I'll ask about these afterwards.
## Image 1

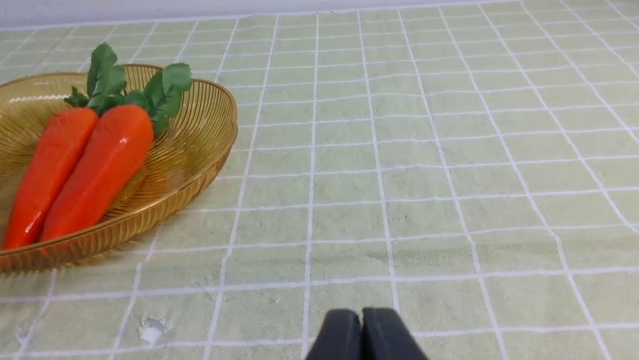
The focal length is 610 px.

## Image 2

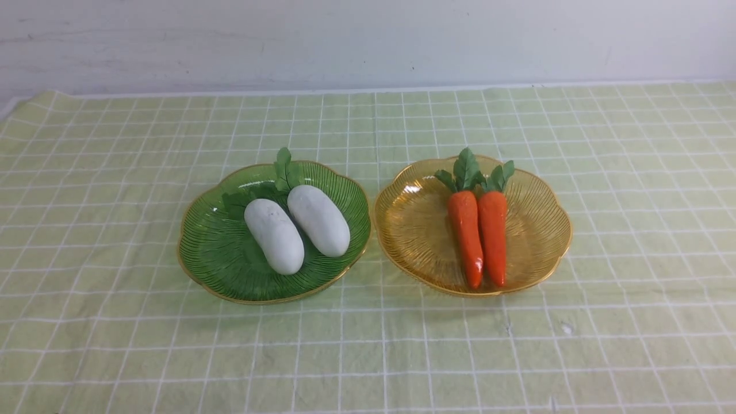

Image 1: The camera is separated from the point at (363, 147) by 0.462 m.
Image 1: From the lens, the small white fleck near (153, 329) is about 0.318 m away.
